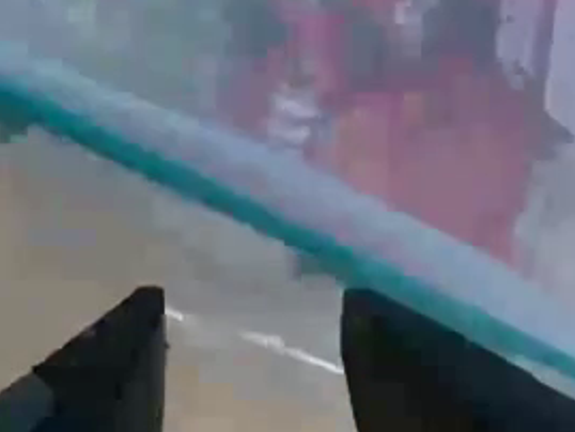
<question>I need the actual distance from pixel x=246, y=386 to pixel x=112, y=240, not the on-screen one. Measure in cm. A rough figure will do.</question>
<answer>6 centimeters</answer>
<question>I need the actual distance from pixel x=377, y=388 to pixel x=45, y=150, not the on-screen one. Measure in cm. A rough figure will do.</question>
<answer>12 centimeters</answer>
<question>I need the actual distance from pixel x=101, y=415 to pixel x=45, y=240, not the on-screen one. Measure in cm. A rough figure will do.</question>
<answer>12 centimeters</answer>
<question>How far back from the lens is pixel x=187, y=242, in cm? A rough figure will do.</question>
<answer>20 centimeters</answer>
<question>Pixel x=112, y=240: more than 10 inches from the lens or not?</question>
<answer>no</answer>
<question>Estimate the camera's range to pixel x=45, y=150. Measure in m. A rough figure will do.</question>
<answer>0.17 meters</answer>
